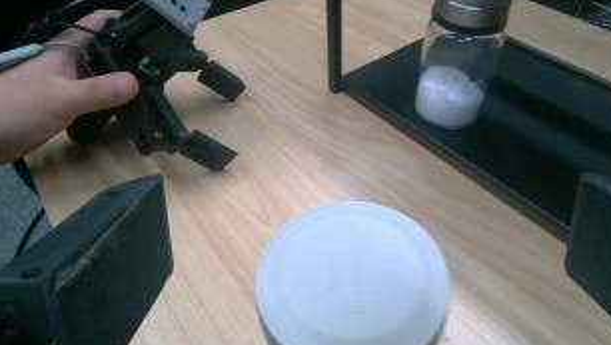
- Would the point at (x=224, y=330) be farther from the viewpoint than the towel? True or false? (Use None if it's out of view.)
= None
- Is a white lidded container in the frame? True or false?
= True
